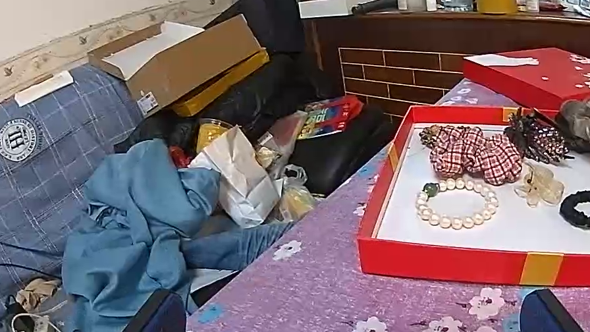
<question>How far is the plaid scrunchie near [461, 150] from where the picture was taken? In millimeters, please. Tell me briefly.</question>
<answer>The depth of the plaid scrunchie near [461, 150] is 359 mm.</answer>
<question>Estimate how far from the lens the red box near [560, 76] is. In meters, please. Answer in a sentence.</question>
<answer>In this image, the depth of the red box near [560, 76] is roughly 0.552 m.</answer>
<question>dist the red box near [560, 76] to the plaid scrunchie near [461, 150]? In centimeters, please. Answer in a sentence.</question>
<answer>The 3D distance between the red box near [560, 76] and the plaid scrunchie near [461, 150] comes to 32.0 cm.</answer>
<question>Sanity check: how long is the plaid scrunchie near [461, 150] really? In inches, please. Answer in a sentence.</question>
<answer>A ruler laid along the plaid scrunchie near [461, 150] would read about 3.3 in.</answer>
